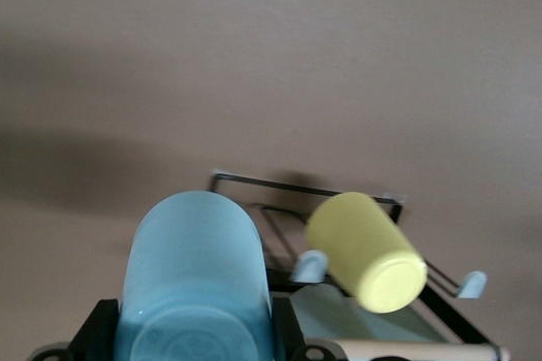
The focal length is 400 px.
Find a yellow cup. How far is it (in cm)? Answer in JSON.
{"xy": [375, 264], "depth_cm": 29.5}
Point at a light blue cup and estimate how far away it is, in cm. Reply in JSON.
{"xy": [195, 345], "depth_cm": 12.8}
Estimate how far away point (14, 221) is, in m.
0.387
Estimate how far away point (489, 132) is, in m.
0.471
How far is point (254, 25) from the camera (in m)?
0.372
